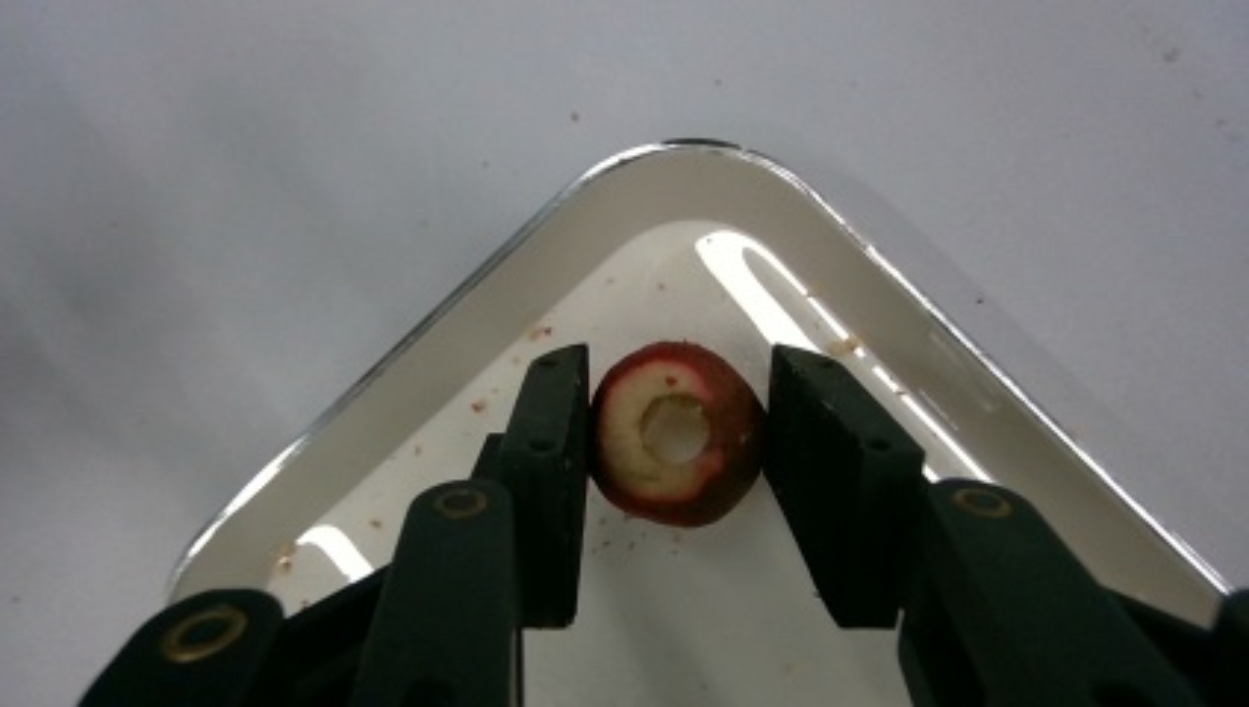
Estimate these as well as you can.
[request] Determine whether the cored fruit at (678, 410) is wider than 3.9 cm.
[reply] Nope.
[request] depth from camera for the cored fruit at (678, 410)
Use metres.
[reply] Approximately 0.082 m.
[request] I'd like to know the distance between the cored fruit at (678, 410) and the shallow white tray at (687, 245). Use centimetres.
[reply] Approximately 5.1 cm.
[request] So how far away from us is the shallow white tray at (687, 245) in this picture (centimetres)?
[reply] Approximately 12.5 cm.
